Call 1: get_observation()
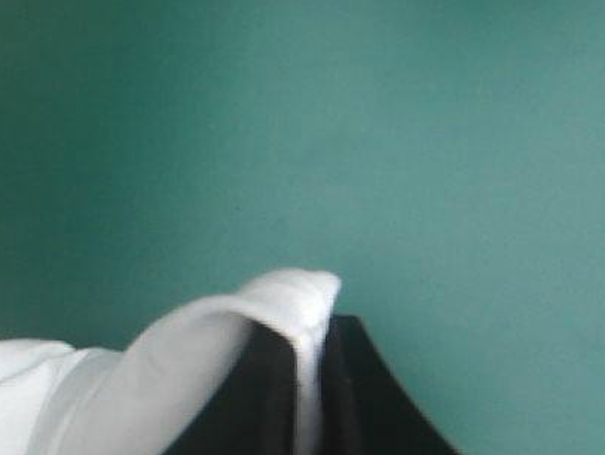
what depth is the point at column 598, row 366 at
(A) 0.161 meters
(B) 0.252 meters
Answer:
(B) 0.252 meters
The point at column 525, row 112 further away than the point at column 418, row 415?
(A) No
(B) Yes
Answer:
(B) Yes
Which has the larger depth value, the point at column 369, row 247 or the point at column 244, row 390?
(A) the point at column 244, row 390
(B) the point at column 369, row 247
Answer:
(B) the point at column 369, row 247
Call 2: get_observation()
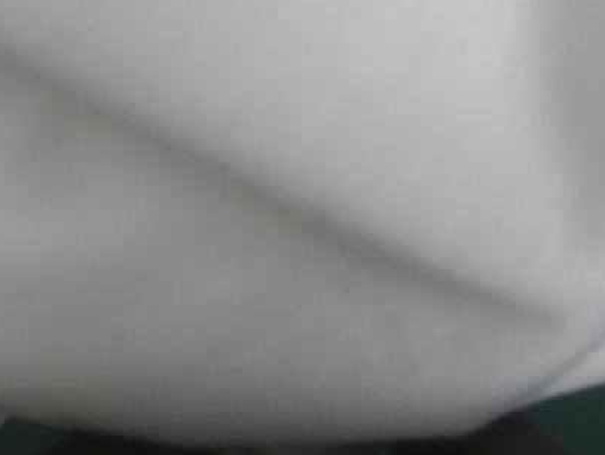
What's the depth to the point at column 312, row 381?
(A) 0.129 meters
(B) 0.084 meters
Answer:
(B) 0.084 meters
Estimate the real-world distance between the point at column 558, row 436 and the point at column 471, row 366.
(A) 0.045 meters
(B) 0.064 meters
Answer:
(A) 0.045 meters
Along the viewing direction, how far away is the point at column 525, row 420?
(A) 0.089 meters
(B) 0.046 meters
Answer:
(A) 0.089 meters
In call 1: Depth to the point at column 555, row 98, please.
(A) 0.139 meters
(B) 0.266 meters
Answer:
(B) 0.266 meters
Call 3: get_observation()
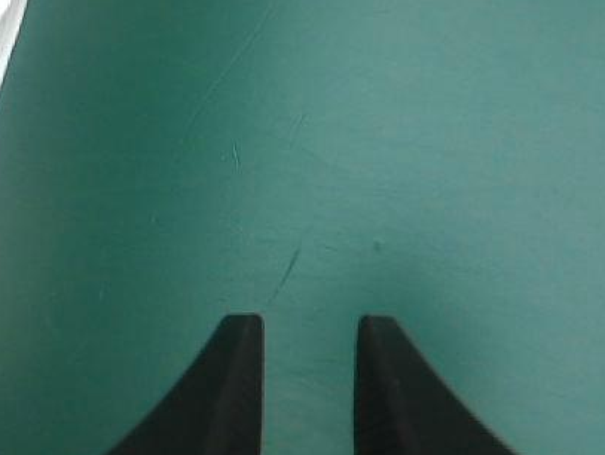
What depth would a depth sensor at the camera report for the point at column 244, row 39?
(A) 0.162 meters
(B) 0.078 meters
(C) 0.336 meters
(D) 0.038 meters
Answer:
(C) 0.336 meters
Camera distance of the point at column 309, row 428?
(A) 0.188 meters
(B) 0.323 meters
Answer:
(B) 0.323 meters
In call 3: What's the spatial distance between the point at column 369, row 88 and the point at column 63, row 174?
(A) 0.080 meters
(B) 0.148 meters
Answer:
(B) 0.148 meters
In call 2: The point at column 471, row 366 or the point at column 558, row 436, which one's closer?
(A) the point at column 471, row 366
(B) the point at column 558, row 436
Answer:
(A) the point at column 471, row 366
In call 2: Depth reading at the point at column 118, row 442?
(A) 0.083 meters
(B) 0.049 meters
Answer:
(A) 0.083 meters
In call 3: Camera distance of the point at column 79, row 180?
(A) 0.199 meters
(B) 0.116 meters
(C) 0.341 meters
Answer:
(C) 0.341 meters
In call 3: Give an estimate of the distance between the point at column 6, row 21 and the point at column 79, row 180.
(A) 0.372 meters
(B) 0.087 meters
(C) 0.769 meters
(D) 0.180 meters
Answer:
(B) 0.087 meters
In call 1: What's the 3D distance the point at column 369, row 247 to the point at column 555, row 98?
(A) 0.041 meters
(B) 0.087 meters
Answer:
(B) 0.087 meters
